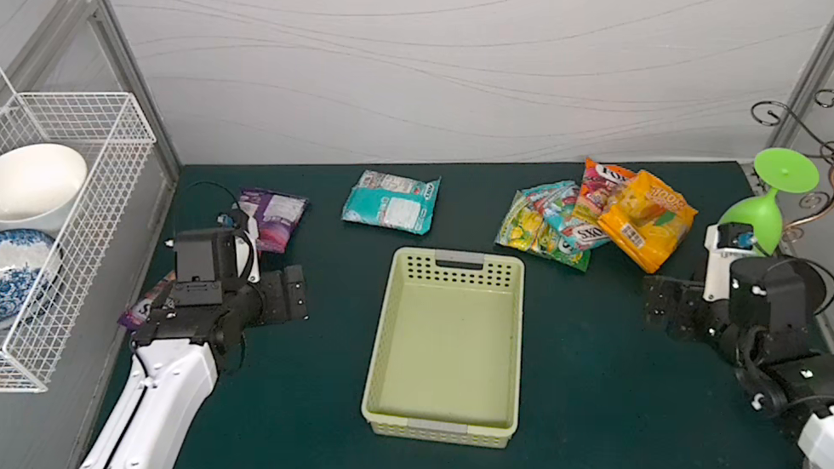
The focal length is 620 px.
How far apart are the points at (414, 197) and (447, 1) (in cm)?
35.7
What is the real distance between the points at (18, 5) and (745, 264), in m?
0.957
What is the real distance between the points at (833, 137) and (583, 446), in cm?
55.0
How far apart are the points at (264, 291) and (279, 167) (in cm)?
51.9
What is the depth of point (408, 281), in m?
1.052
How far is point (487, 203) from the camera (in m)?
1.176
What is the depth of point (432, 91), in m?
1.144
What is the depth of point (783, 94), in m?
1.160
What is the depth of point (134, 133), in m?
0.781
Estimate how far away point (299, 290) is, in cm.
78.1
